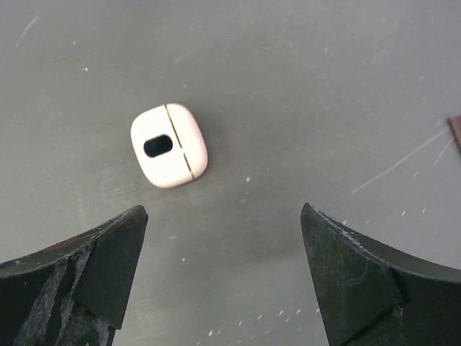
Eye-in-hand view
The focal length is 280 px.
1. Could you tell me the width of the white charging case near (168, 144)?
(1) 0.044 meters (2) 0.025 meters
(1)
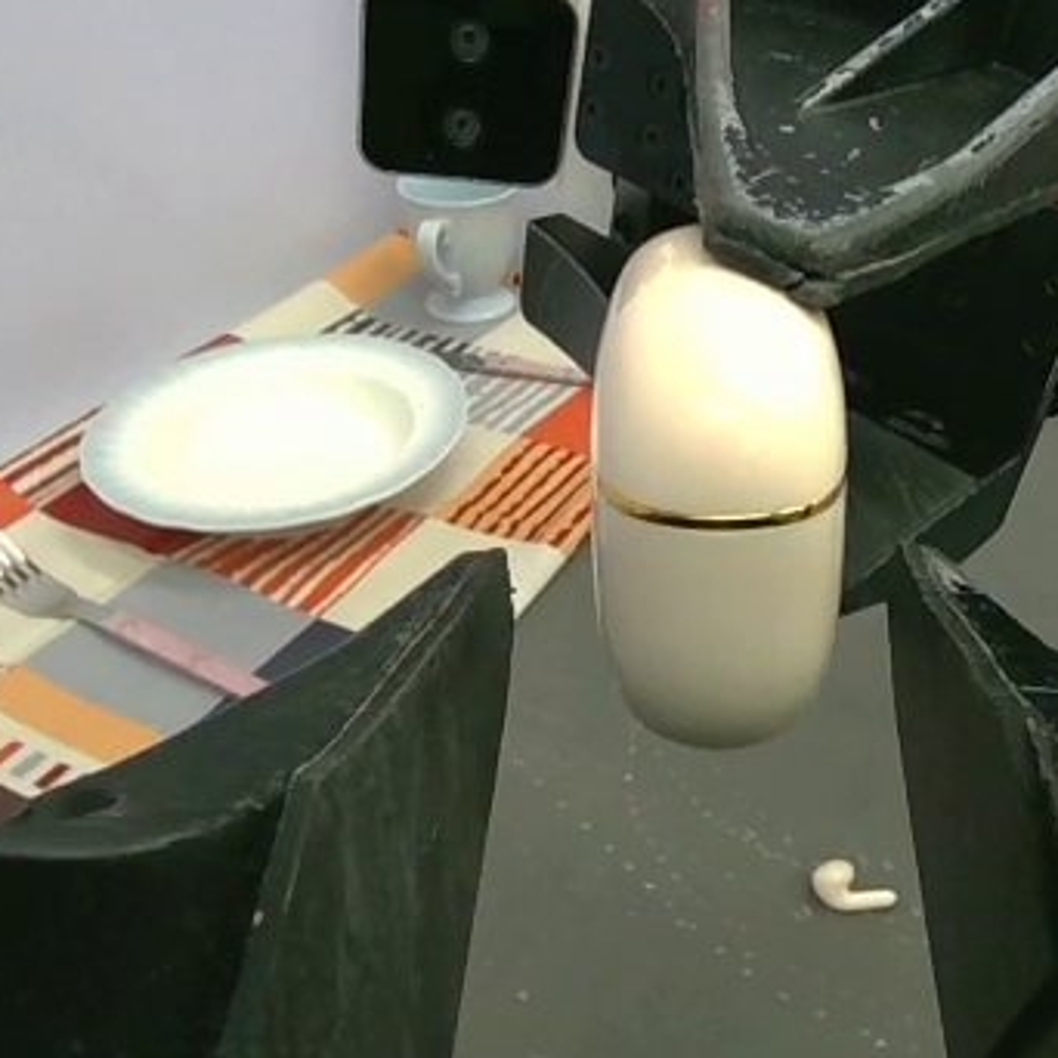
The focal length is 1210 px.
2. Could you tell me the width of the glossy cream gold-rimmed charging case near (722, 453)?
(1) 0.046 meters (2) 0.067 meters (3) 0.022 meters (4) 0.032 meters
(3)
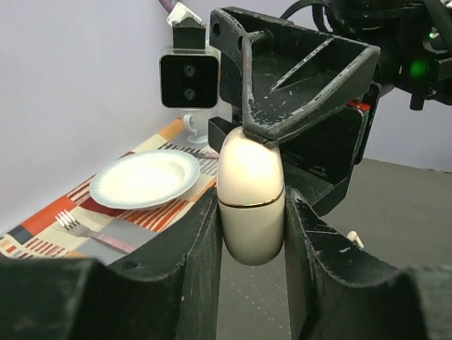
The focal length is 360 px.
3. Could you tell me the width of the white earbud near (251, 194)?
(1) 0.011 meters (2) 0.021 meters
(2)
